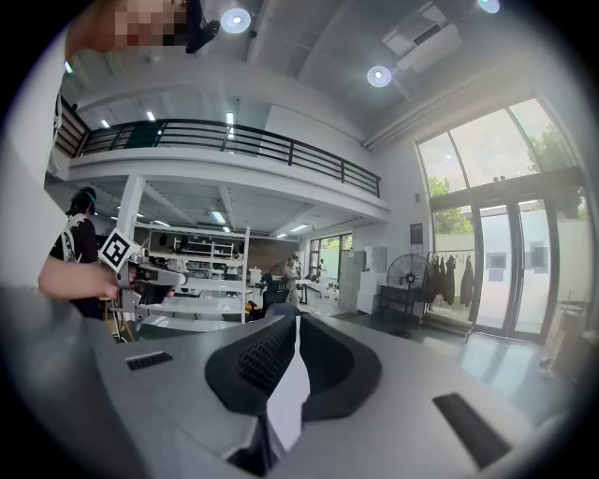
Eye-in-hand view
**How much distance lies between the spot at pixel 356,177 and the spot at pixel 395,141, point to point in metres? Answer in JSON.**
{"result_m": 1.83}

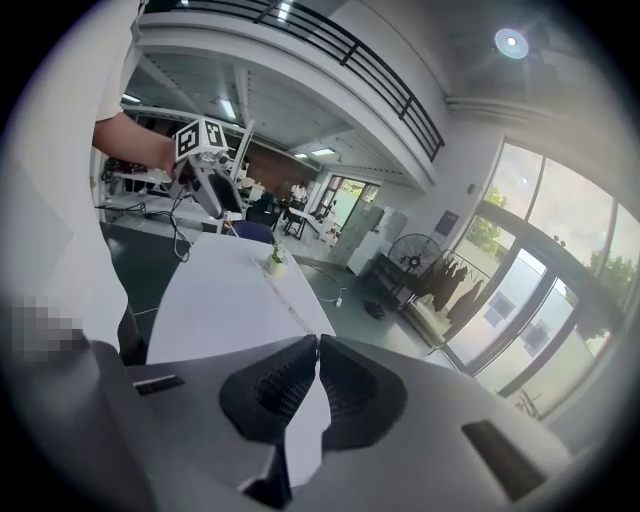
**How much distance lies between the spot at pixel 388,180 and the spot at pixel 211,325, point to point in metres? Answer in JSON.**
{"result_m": 4.68}

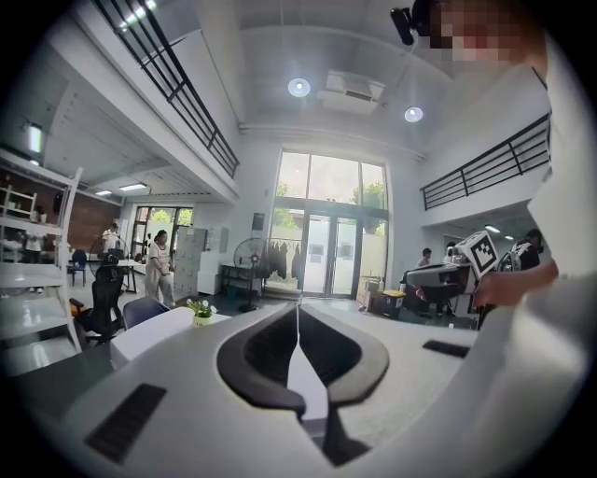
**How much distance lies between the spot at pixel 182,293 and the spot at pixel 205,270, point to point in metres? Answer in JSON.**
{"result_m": 1.10}

